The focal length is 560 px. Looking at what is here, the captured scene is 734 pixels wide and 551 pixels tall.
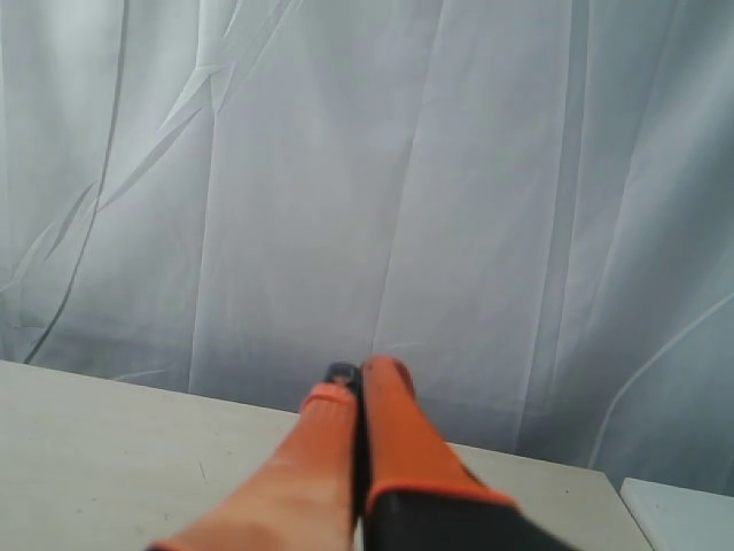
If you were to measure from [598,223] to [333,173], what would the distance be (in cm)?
32.8

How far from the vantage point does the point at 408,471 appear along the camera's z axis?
0.077m

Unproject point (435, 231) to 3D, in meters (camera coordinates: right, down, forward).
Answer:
(0.088, -0.025, 0.711)

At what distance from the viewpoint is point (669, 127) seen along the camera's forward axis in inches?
25.65

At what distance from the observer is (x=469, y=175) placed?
68.6 cm

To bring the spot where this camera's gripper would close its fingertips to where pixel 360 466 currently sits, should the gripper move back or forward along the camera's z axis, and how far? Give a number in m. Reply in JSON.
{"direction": "back", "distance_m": 0.018}

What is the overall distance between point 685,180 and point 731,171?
0.164ft

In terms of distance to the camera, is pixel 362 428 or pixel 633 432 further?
pixel 633 432

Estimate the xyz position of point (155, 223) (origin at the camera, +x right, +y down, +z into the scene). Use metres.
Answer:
(-0.274, -0.037, 0.740)

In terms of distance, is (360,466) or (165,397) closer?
(360,466)

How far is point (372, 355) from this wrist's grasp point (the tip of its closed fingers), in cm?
65.7

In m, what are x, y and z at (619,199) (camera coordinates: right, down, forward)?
(0.304, -0.063, 0.680)

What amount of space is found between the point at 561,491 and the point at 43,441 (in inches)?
22.48

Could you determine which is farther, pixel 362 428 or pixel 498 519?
pixel 362 428

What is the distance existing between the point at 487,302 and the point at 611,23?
1.153 ft

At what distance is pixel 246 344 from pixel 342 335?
0.443 feet

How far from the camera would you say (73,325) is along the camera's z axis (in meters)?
0.799

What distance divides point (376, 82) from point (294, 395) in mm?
436

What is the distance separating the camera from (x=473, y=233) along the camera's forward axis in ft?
2.322

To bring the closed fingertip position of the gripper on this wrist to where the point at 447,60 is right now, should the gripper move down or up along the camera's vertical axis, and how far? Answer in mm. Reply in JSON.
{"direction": "up", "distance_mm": 250}

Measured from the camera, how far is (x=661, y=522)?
61.2 centimetres

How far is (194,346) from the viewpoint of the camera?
0.787m

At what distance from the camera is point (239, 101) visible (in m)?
0.680

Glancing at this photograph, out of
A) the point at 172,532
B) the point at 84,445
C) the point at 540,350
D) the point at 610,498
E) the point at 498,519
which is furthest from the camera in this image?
the point at 540,350

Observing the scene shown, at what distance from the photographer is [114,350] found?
2.631 feet

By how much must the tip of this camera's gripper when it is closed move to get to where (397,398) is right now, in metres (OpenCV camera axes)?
(0.006, -0.006, -0.022)

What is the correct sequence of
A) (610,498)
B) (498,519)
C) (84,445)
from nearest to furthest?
(498,519) → (84,445) → (610,498)
